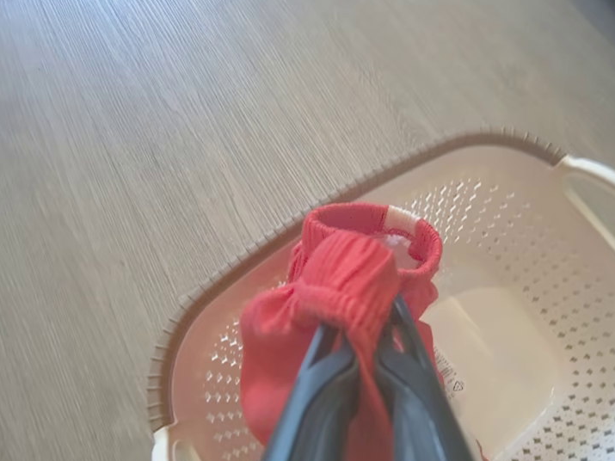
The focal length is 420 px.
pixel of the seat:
Can't see any seat.
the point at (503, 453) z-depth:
313 millimeters.
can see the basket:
Yes.
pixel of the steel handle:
Not in this picture.
